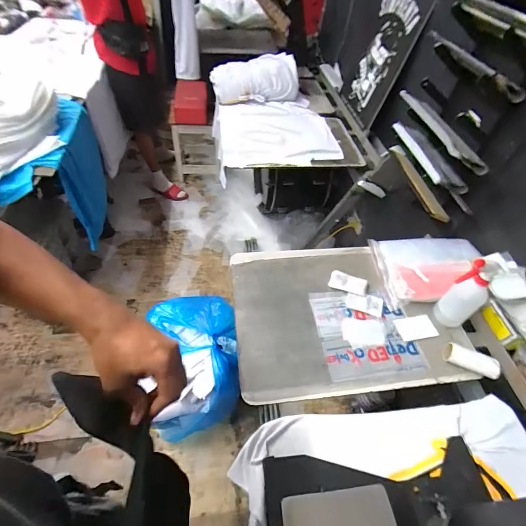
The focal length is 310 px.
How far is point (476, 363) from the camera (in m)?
0.680
